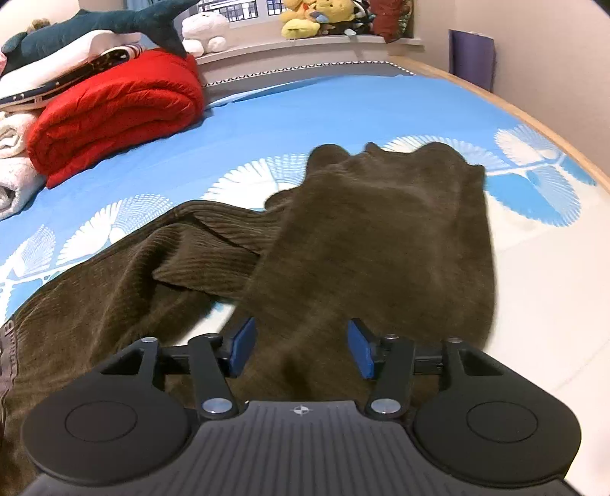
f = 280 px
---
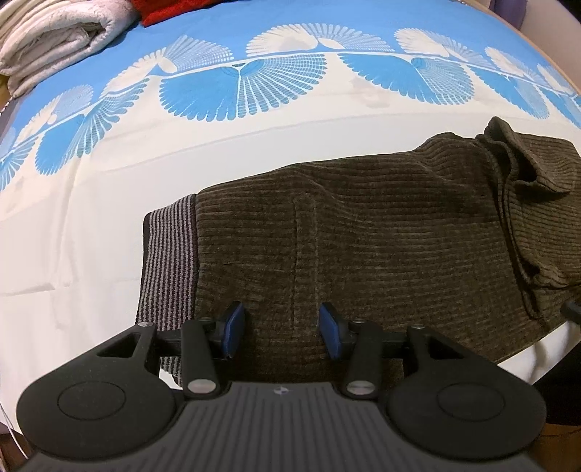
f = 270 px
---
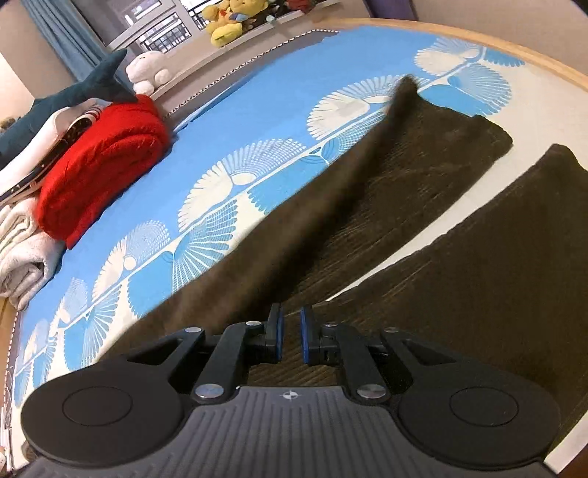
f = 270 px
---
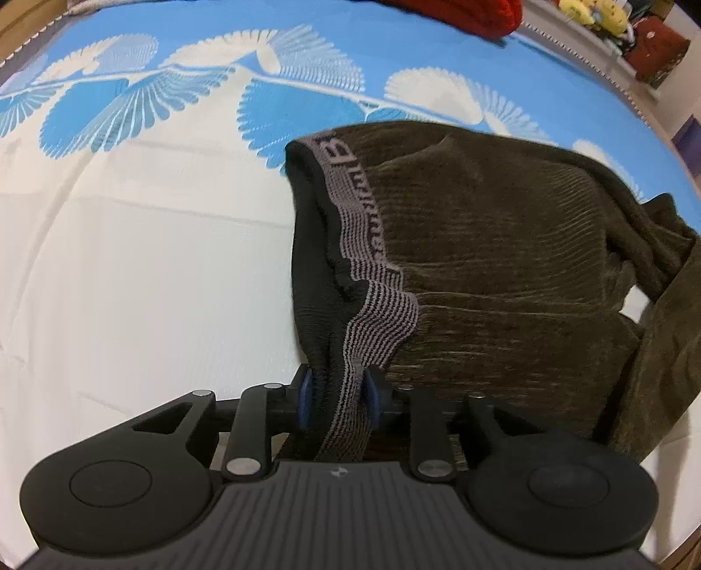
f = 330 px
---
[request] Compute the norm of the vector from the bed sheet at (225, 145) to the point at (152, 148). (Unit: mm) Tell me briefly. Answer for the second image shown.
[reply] Somewhere around 101mm.
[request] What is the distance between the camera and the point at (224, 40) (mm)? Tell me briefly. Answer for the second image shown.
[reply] Estimated at 422mm.
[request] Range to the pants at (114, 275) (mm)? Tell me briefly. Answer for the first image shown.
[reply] Depth: 332mm.
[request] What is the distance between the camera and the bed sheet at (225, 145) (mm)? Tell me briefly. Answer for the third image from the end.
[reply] Estimated at 298mm.
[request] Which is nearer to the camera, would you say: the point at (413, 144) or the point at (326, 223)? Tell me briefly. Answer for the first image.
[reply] Closer: the point at (326, 223)
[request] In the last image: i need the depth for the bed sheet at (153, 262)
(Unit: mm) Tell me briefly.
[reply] Its depth is about 205mm.
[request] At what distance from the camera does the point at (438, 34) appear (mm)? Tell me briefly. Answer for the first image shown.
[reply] Close to 893mm.
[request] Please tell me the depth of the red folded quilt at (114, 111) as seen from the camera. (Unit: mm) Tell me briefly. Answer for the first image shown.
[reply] I'd say 553mm.
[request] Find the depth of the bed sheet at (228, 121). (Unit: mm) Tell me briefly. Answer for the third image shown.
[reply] Around 722mm.
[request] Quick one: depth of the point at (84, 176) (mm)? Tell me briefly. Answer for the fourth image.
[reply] Approximately 220mm.
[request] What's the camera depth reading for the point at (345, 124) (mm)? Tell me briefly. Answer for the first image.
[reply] Somewhere near 580mm.
